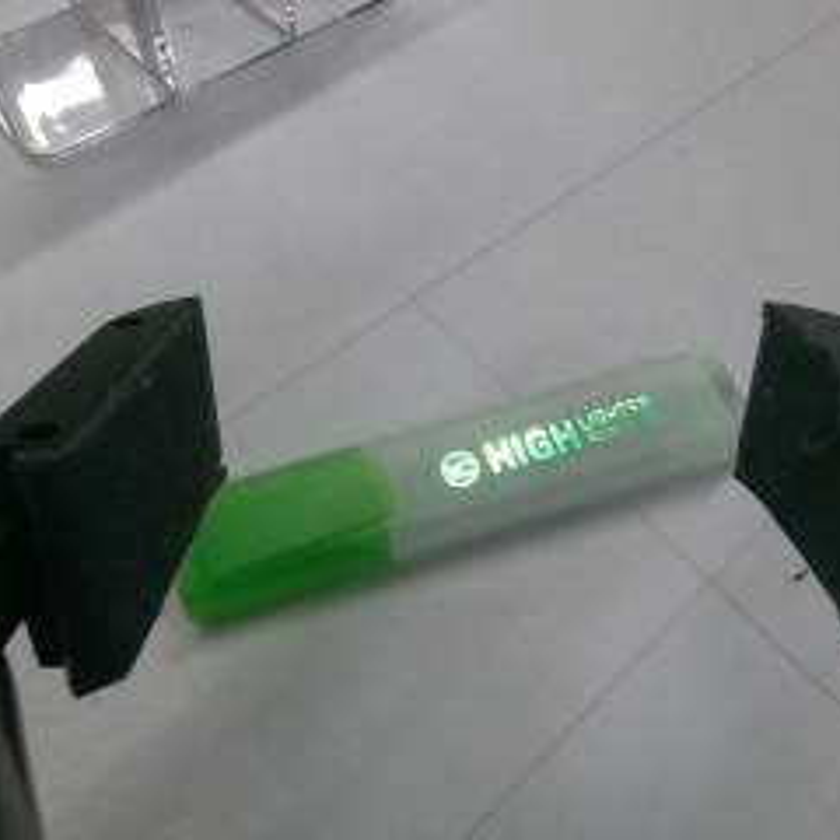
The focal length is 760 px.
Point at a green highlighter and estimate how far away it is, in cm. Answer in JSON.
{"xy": [313, 523], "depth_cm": 14.0}
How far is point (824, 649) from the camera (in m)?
0.146
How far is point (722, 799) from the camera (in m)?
0.132
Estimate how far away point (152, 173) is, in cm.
19.9
